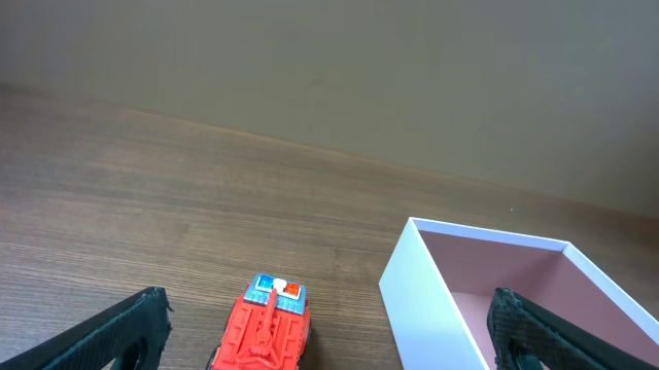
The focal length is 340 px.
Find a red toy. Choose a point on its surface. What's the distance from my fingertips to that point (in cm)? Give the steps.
Where the fingertips would meet: at (326, 304), depth ≈ 9.5 cm
Red toy: at (266, 330), depth ≈ 19.7 cm
Forward = object depth - fingertip depth = 19.7 - 9.5 = 10.2 cm
Right of the fingertips ≈ -3.7 cm
Down from the fingertips ≈ 5.2 cm
Distance = sqrt(forward^2 + right^2 + down^2) = sqrt(10.2^2 + (-3.7)^2 + 5.2^2) = 12.0 cm
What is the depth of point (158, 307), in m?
0.09
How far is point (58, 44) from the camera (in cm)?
51.4
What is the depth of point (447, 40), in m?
0.54
